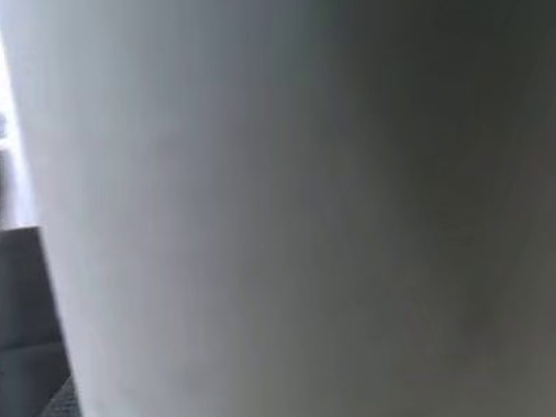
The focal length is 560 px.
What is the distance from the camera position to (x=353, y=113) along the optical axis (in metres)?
0.041

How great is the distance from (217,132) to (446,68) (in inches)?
0.65

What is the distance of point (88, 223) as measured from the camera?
0.164ft

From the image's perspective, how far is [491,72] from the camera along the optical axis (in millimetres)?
40

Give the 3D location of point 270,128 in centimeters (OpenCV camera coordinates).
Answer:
(-0.1, -0.6, 4.1)

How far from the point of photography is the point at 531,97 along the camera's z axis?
4.1cm

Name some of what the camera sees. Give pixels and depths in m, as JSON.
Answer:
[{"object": "leg", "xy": [337, 228], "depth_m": 0.044}]

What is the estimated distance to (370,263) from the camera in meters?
0.044

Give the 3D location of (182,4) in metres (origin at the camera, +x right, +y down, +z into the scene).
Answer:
(-0.007, -0.014, 0.040)

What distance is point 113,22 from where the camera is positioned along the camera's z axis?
4.2 cm

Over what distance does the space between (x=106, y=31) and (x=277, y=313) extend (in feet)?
0.085

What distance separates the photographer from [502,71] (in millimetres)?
40

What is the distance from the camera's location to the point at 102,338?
0.177ft

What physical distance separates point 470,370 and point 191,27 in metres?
0.036
